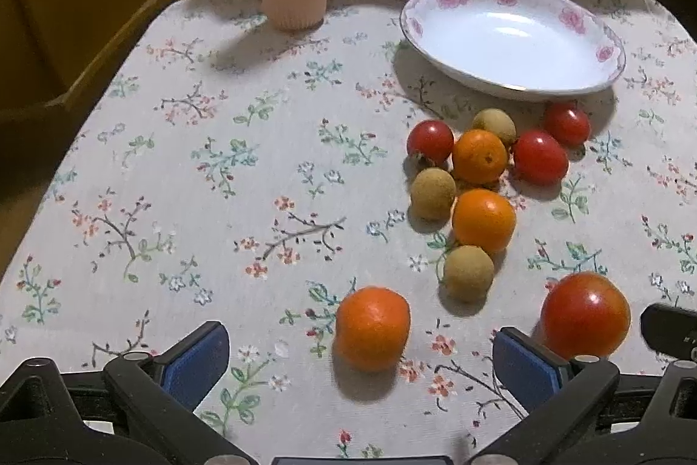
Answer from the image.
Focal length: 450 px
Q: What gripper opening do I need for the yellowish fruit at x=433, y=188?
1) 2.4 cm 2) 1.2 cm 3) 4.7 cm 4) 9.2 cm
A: 1
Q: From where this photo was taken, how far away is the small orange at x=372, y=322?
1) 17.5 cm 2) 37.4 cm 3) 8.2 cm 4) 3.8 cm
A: 1
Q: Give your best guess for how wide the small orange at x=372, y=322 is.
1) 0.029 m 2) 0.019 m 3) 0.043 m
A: 1
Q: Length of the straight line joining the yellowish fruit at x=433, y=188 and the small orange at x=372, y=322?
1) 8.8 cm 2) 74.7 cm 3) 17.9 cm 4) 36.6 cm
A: 1
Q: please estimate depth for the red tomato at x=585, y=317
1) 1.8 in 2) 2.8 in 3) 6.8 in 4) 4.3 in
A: 3
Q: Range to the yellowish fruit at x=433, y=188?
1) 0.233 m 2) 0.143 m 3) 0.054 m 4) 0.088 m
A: 1
